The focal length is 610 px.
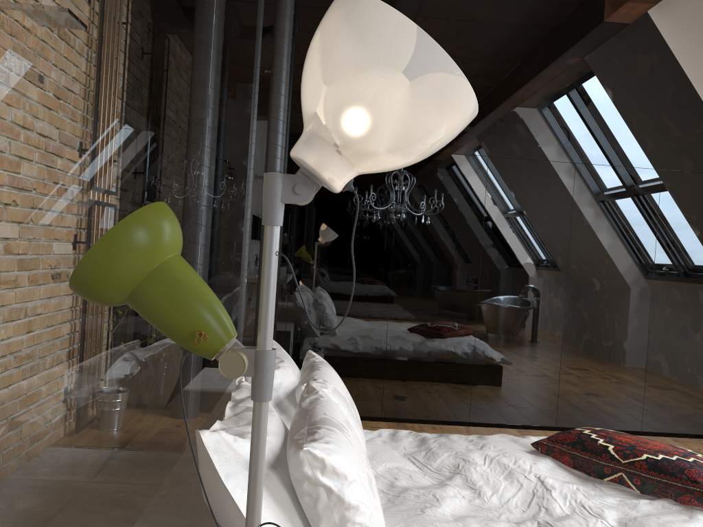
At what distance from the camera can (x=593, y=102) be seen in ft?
14.9

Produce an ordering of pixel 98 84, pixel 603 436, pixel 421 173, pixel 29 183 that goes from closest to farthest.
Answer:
1. pixel 29 183
2. pixel 98 84
3. pixel 603 436
4. pixel 421 173

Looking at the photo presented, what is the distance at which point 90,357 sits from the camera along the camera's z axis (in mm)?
1167

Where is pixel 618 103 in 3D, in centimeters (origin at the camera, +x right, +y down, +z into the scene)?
(199, -120, 455)

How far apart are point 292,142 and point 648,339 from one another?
9.99 feet

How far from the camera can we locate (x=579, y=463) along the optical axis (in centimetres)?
249

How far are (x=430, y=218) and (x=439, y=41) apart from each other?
1.30m

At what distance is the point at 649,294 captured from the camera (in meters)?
4.59

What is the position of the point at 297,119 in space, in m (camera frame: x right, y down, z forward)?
(-0.39, -1.05, 4.44)

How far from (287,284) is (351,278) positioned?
1.56 feet

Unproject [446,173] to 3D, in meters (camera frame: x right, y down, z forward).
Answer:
(0.70, -0.67, 4.49)

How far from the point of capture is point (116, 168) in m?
1.24

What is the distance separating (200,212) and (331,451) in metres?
1.02

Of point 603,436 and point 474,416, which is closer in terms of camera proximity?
point 603,436

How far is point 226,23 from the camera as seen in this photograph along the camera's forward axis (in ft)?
7.75

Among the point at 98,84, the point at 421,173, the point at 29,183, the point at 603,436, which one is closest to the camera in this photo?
the point at 29,183

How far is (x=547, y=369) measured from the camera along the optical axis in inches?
180

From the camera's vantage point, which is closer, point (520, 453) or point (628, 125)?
point (520, 453)

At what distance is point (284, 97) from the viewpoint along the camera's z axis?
4.20m

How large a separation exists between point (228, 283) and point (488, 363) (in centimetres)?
239

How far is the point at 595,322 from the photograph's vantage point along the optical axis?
180 inches

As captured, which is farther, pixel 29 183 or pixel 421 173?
pixel 421 173

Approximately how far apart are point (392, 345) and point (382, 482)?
2.33 metres
